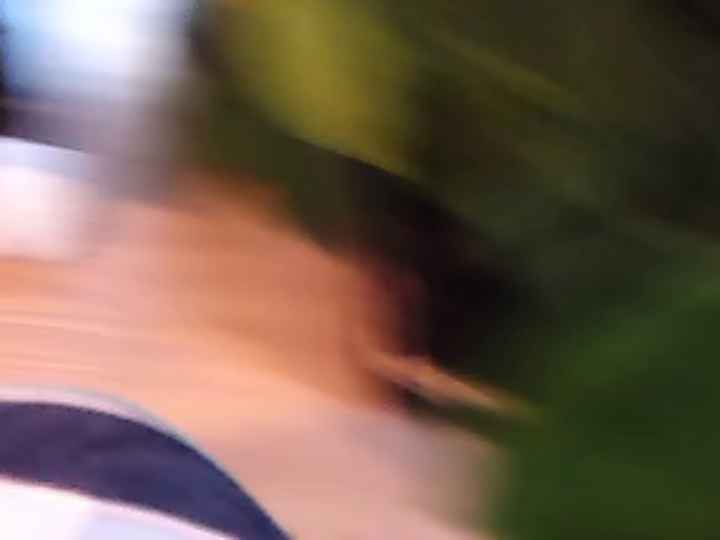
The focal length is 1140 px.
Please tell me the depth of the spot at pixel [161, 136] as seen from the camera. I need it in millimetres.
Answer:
Maybe 470 millimetres.
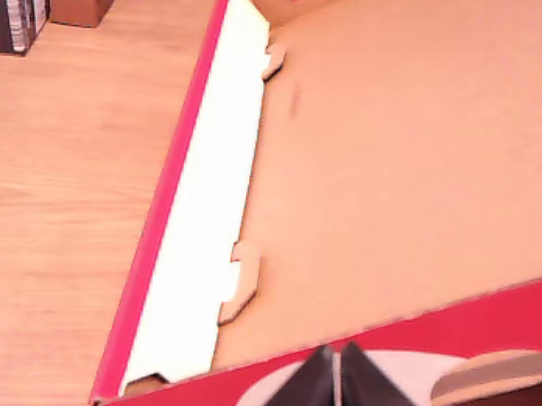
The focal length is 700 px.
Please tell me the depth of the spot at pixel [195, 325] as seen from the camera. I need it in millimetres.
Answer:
Maybe 256 millimetres.
